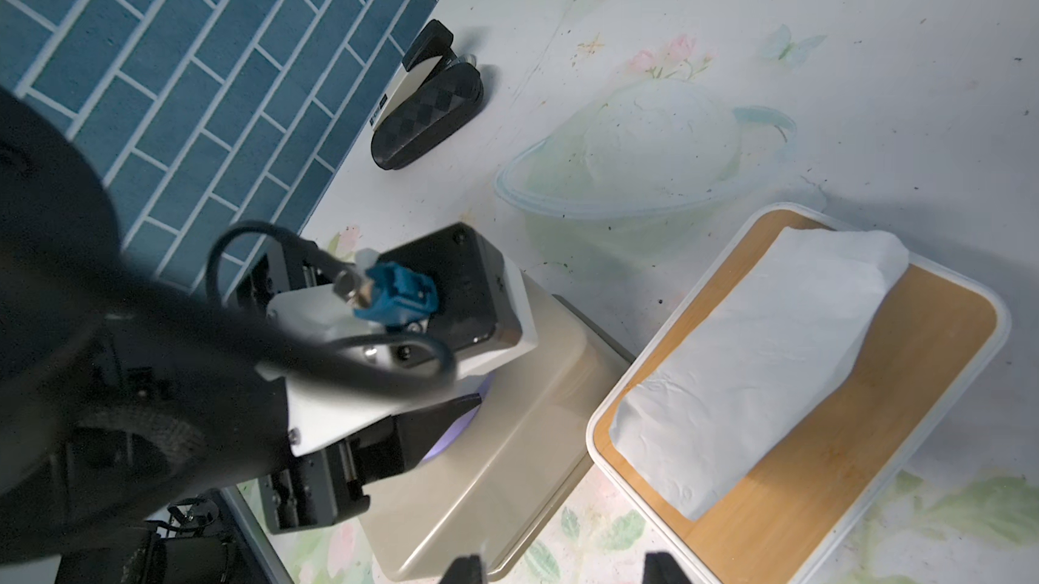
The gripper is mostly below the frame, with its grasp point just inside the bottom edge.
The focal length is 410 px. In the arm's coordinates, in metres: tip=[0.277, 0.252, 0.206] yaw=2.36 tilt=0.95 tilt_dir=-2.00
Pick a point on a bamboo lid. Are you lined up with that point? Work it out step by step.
Bamboo lid: at (845, 464)
Spot straight below the gripper: (684, 542)
Gap right in the image: about 0.084 m
Gap up in the image: about 0.034 m
Image right, in the arm's axes = (cos(yaw), sin(yaw)) = (cos(2.36), sin(2.36)) = (-0.710, 0.704)
Image up, in the arm's axes = (-sin(yaw), cos(yaw)) = (-0.704, -0.710)
Move = gap right * image right + gap up * image up = 0.084 * (-0.710, 0.704) + 0.034 * (-0.704, -0.710) = (-0.084, 0.035) m
Goal = tip + move = (0.277, 0.252) + (-0.084, 0.035) = (0.193, 0.287) m
Distance to move = sqrt((-0.084)^2 + 0.035^2) = 0.091 m
Lined up (within 0.02 m)? 0.091 >= 0.02, so no
